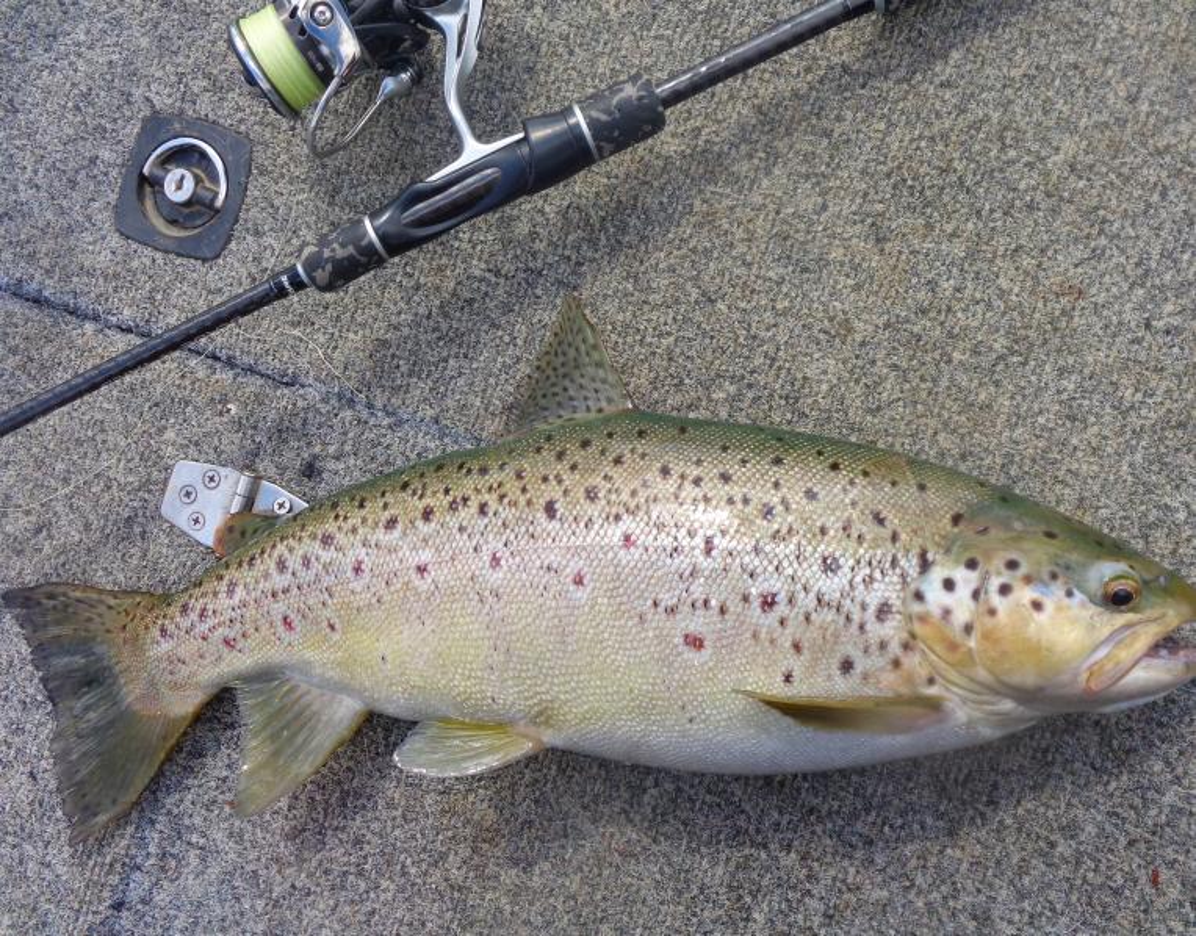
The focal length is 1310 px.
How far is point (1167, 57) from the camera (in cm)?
64.0
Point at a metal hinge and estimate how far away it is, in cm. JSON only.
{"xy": [219, 498], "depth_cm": 65.3}
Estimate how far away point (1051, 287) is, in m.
0.636
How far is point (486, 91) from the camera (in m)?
0.679
